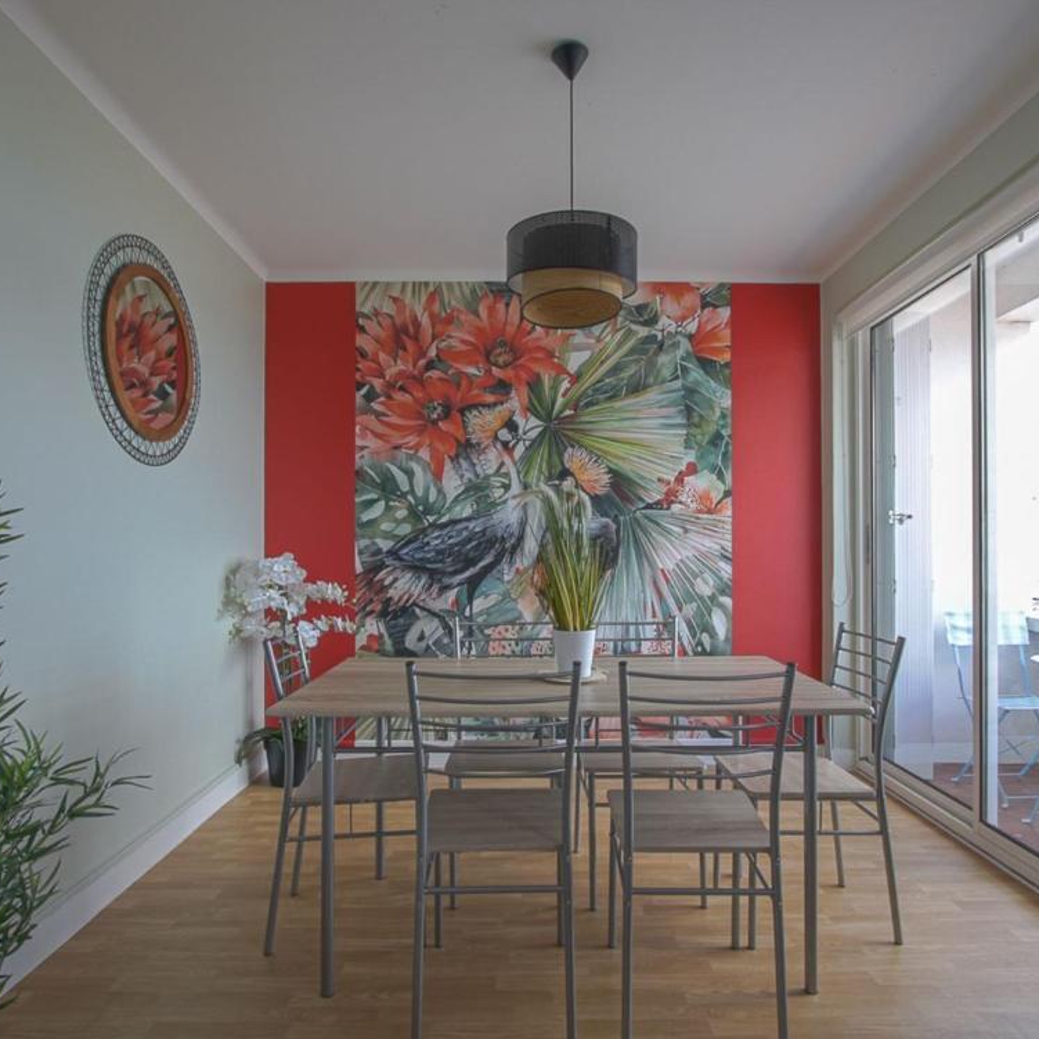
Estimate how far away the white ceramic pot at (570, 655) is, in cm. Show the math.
Opposite edges: (584, 630), (584, 681)
True size ≈ 15.9 cm
Apparent size = 681 - 630 = 51 px
Focal length ≈ 800 px
Distance = focal length × true size / apparent size = 800 × 15.9 / 51 = 249.4 cm
